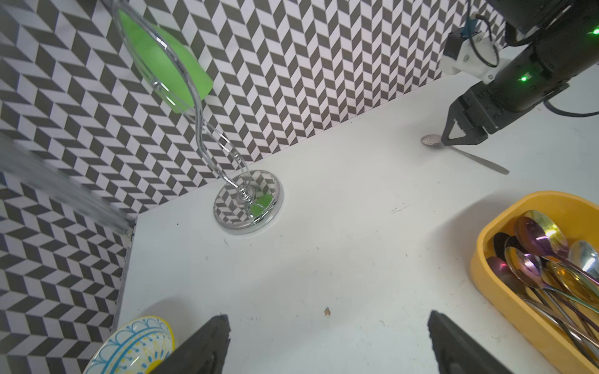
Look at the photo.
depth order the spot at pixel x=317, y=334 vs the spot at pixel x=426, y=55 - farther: the spot at pixel x=426, y=55
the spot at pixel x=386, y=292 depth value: 30.3 centimeters
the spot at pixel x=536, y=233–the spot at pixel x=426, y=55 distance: 47.2 centimeters
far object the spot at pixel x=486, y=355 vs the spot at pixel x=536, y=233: the spot at pixel x=536, y=233
